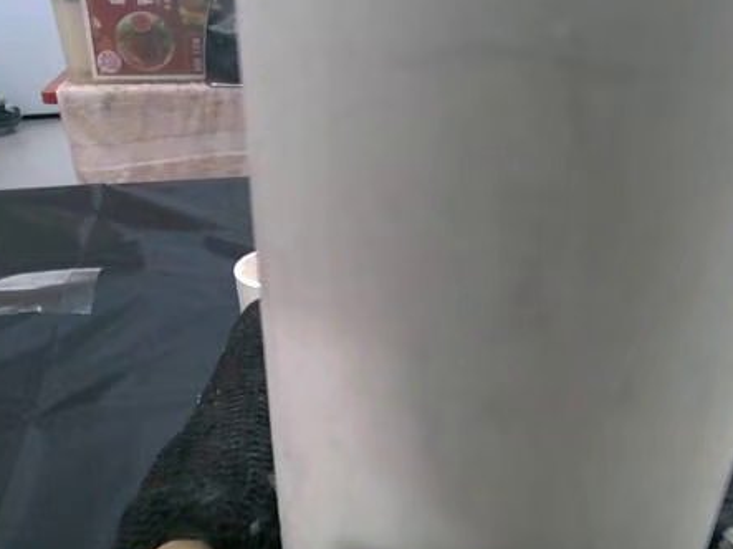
**Question:** Between point column 110, row 472 and point column 452, row 541, which is nearer the lens?
**Answer:** point column 452, row 541

**Question:** What is the direct line distance between point column 123, row 75 and point column 164, row 45?
**Answer:** about 8.4cm

**Question:** From point column 71, row 486, how far is point column 452, row 541?
**Answer:** about 28.4cm

**Question:** Find the depth of point column 164, row 45.
**Answer:** about 107.7cm

**Question:** What's the distance to point column 123, row 75 from the camera position?
**Answer:** about 109.1cm

**Question:** How far off is point column 101, row 164 from whoever took this picture?
**Answer:** about 111.2cm

